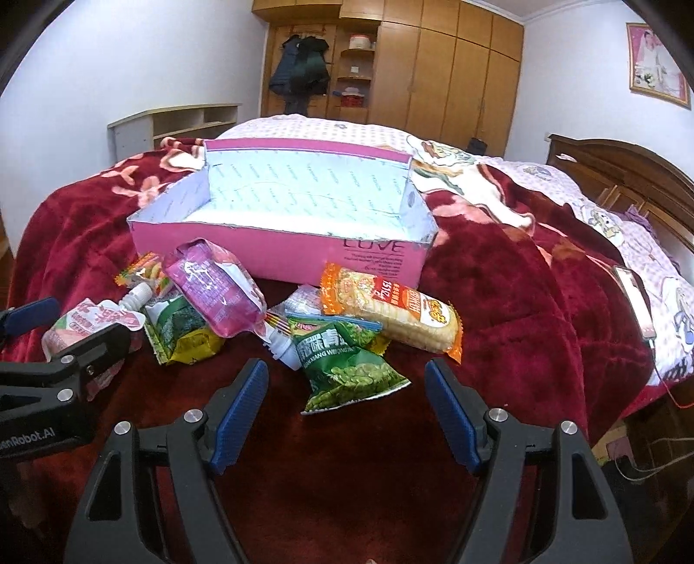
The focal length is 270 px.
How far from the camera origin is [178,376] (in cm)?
13.7

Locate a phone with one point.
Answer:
(633, 299)

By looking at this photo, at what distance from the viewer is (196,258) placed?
121mm

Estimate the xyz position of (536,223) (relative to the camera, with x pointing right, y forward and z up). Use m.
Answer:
(0.435, 0.489, 0.157)

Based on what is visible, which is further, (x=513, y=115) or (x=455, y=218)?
(x=513, y=115)

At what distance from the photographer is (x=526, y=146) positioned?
1929 mm

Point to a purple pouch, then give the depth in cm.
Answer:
(216,290), 12.1 cm

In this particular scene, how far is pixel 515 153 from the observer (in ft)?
7.09

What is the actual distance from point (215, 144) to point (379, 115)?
8.857 ft

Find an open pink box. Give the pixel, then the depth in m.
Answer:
[277, 251], 0.191 m

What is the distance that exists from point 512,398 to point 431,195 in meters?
0.30

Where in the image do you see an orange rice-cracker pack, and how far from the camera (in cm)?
[390,313], 15.9 cm

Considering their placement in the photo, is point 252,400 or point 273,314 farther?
point 273,314

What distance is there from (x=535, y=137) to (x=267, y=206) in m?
2.72

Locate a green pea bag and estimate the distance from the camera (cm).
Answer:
(347, 369), 13.9 cm

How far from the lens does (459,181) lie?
62.6 cm

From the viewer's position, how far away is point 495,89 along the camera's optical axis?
193.8cm

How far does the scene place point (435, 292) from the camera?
223 millimetres

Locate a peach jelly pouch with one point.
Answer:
(87, 326)

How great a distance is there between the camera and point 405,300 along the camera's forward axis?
167 mm

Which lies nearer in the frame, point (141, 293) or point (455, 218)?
point (141, 293)

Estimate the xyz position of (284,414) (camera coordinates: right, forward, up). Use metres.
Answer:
(-0.035, 0.133, -0.068)

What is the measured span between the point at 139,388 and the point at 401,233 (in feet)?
0.95
